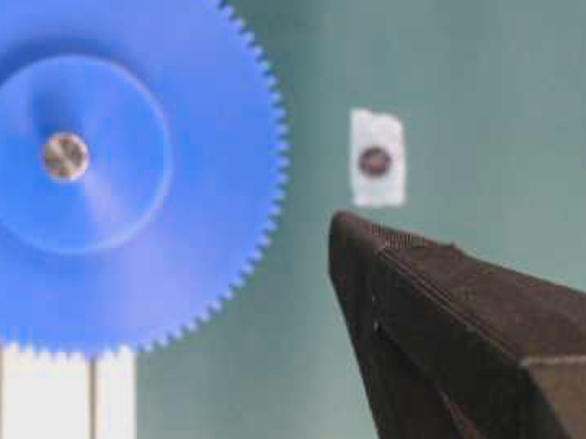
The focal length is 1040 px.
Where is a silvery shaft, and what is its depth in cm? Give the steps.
Location: (67, 154)
Opposite edges: (66, 133), (66, 180)
Size in the image = 180 - 133 = 47 px
Physical size ≈ 1.3 cm
Distance = focal length · physical size / size in the image = 1040 · 1.3 / 47 = 28.8 cm
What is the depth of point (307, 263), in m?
0.36
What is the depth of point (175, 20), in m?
0.30
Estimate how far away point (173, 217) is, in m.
0.31
